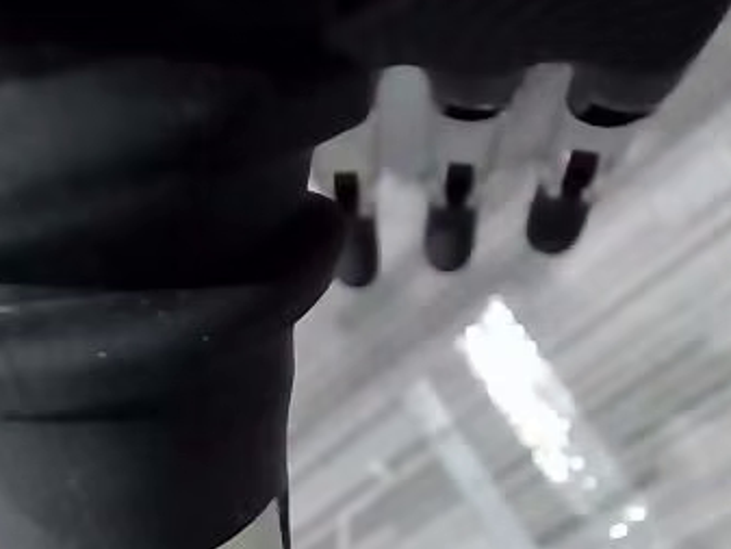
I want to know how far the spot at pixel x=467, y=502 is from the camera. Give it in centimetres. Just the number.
62.3
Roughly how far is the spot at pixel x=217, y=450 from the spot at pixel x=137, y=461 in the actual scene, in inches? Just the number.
0.3
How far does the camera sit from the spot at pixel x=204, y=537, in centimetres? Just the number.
7.5
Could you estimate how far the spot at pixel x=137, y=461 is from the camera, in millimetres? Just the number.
65
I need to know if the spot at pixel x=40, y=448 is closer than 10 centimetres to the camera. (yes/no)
Yes.
